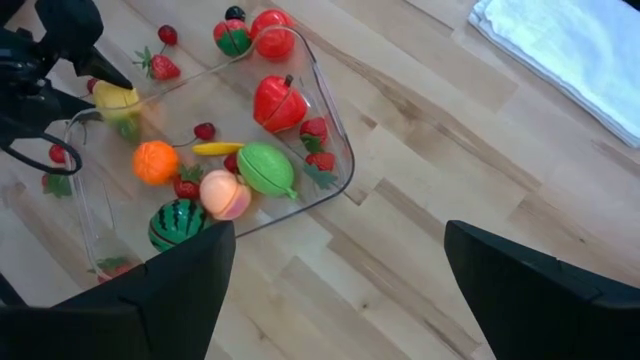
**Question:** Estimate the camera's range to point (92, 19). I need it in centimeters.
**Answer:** Roughly 29.9 centimeters.

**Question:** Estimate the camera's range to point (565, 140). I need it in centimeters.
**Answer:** Roughly 34.6 centimeters.

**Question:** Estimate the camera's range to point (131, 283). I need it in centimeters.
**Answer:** Roughly 6.3 centimeters.

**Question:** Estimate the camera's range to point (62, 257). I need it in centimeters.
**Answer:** Roughly 40.7 centimeters.

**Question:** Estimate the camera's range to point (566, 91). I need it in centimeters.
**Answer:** Roughly 34.8 centimeters.

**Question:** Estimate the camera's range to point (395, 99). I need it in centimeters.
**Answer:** Roughly 37.9 centimeters.

